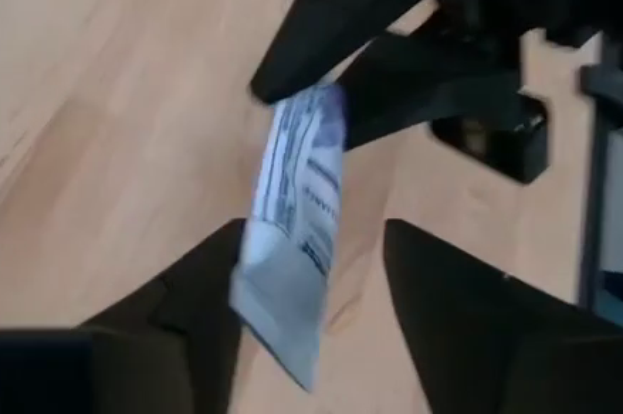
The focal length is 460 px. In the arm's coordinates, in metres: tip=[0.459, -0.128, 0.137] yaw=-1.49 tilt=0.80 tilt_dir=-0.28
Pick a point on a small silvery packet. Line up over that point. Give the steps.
Small silvery packet: at (276, 238)
Spot straight below the gripper: (320, 242)
Offset right in the picture: about -0.014 m
Offset up in the picture: about -0.002 m
Picture right, in the arm's axes = (cos(yaw), sin(yaw)) = (cos(-1.49), sin(-1.49)) = (0.081, -0.997)
Picture up, in the arm's axes = (-sin(yaw), cos(yaw)) = (0.997, 0.081)
Move = offset right * picture right + offset up * picture up = -0.014 * (0.081, -0.997) + (-0.002) * (0.997, 0.081) = (-0.003, 0.014) m
Target = tip + move = (0.459, -0.128) + (-0.003, 0.014) = (0.456, -0.114) m
Length of the move = sqrt((-0.003)^2 + 0.014^2) = 0.014 m
Lined up already (within 0.02 m)? 0.014 < 0.02, so yes
